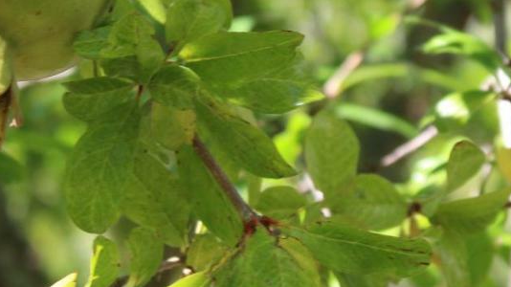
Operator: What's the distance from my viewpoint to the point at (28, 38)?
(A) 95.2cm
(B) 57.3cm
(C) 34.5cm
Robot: (B)
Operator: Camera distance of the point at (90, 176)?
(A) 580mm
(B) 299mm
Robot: (A)
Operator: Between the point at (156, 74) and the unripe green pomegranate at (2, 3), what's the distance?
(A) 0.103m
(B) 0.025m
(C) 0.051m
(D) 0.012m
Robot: (C)
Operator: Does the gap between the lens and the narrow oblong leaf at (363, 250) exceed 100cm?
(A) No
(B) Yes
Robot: (A)
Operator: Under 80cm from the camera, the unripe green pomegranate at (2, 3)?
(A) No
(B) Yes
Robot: (B)
